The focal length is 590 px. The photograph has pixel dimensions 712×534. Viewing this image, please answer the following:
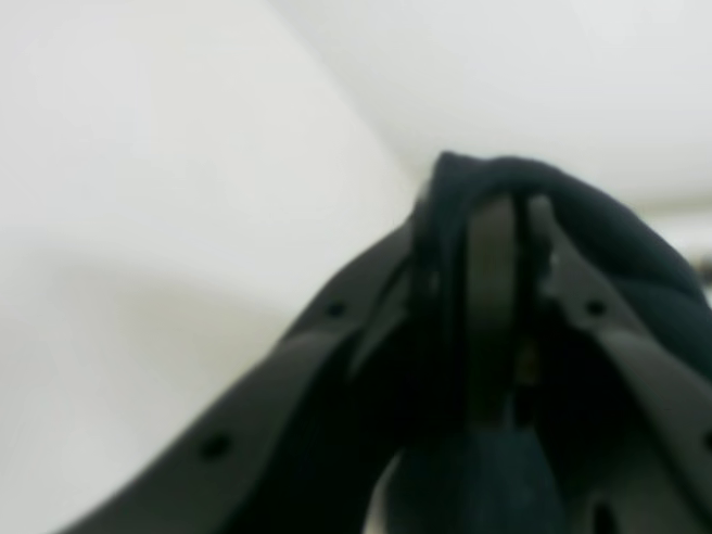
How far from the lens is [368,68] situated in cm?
64.5

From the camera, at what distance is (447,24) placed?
0.561m

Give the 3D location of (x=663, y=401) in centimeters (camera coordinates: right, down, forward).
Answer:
(3.6, 1.6, 6.4)

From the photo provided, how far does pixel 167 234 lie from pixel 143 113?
101 millimetres

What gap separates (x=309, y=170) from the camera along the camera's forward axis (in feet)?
2.101

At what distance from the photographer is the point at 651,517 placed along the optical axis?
6.1 centimetres

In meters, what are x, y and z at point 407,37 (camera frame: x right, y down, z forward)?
(0.054, -0.232, 0.591)

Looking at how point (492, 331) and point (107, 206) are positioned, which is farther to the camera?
point (107, 206)

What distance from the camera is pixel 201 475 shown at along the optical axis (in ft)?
0.214

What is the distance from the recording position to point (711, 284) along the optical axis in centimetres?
57.8

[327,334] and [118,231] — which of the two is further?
[118,231]

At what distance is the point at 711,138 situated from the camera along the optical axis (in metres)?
0.560

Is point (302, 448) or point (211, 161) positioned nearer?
point (302, 448)

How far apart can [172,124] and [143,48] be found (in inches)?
2.49

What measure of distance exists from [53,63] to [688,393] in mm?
510

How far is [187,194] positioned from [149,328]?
4.59 inches

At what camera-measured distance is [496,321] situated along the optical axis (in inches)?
3.71

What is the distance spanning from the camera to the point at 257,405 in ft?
0.242

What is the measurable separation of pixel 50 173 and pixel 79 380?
6.01 inches

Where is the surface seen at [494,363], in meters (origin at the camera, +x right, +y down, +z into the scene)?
(0.023, 0.016, 0.097)

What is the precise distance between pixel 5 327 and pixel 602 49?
0.530 metres
